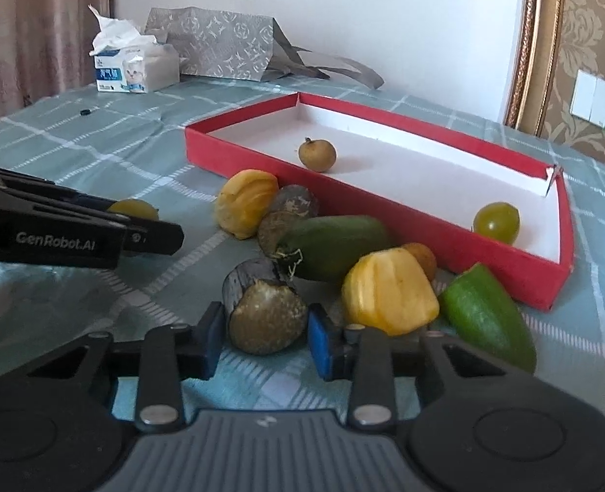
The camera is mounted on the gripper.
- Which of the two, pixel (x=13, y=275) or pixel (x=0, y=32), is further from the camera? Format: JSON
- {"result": "pixel (x=0, y=32)"}
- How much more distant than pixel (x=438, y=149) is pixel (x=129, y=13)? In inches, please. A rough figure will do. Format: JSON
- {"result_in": 24}
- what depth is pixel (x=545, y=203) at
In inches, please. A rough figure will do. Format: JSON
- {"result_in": 12}
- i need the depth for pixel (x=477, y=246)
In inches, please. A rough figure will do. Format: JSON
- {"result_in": 8}
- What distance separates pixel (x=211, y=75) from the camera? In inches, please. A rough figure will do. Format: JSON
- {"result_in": 23}
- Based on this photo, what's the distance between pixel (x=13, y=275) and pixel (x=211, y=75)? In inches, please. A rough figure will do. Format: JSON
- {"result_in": 20}
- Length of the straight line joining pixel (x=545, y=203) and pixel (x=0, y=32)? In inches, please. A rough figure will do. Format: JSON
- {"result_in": 50}
